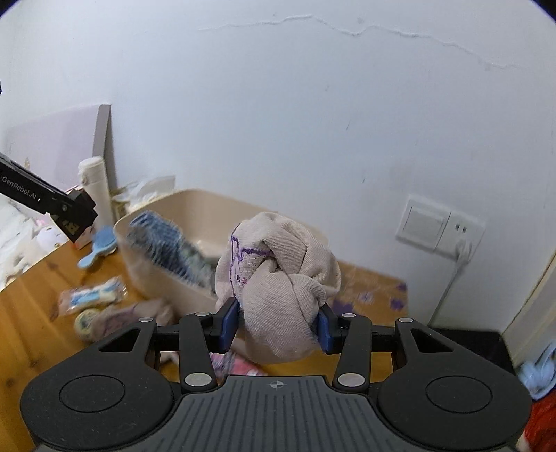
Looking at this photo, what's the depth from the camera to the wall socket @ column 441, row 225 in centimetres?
41.1 cm.

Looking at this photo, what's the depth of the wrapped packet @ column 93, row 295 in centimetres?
34.5 cm.

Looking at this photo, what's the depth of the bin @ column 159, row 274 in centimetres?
28.4 cm.

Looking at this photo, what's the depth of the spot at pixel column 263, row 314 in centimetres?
11.7 cm.

